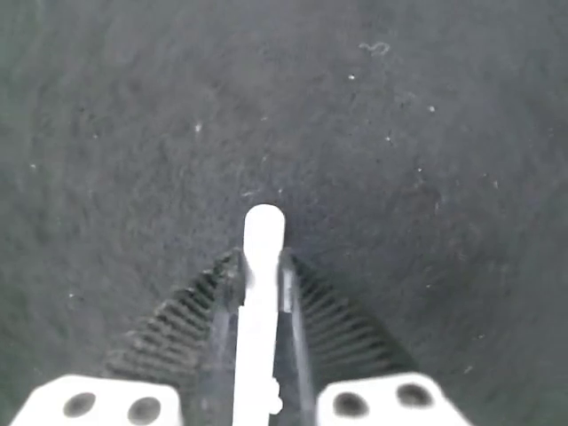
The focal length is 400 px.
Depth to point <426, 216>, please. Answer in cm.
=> Depth: 12.6 cm.
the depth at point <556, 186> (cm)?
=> Estimated at 12.3 cm.
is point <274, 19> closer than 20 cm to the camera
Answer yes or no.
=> yes
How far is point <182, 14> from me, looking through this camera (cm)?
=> Maybe 10.8 cm.
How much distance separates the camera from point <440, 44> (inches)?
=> Around 4.3 in.
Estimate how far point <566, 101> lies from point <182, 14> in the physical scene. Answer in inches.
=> My estimate is 4.3 in.
